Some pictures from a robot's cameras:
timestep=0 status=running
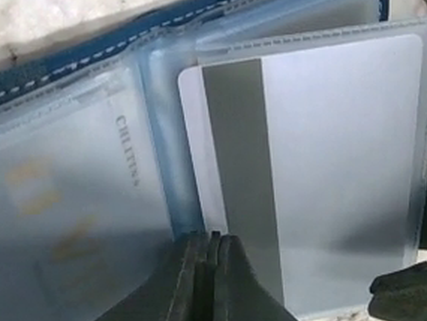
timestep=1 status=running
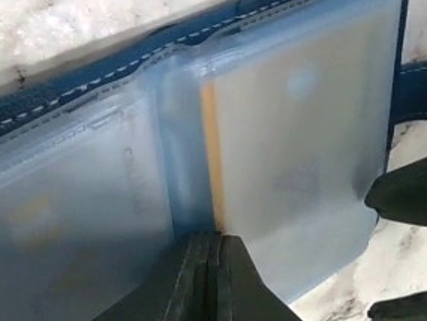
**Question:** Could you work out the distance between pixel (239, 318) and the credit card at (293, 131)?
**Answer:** It's about 6.5 cm.

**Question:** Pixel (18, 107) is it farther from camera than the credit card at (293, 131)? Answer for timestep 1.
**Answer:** no

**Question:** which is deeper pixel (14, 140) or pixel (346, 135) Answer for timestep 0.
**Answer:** Looks like pixel (346, 135).

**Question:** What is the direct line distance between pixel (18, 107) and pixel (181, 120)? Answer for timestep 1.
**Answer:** Roughly 3.3 cm.

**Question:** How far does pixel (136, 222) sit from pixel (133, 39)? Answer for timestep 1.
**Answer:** I get 3.8 cm.

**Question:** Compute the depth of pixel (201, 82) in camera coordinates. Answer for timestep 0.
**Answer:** Maybe 12.9 cm.

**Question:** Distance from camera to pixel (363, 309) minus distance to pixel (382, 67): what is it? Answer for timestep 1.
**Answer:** Depth difference is 10.0 cm.

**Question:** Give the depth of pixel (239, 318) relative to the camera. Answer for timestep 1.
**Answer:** 8.9 cm.

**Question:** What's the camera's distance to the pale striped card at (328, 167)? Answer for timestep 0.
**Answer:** Approximately 14.5 cm.

